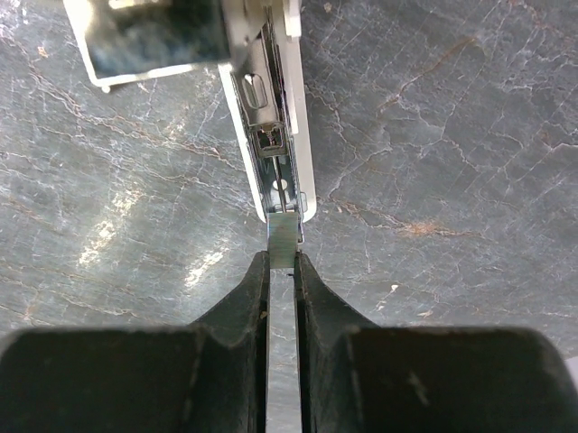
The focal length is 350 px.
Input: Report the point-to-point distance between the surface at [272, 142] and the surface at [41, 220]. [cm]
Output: ~14.0 cm.
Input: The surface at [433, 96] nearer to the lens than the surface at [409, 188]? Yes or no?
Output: Yes.
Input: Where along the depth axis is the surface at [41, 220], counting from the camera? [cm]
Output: ~18.4 cm.
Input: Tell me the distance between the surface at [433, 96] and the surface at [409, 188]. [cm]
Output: ~5.0 cm.
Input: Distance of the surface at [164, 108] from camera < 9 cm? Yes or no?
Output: No.
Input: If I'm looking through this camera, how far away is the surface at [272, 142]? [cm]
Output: ~12.5 cm.
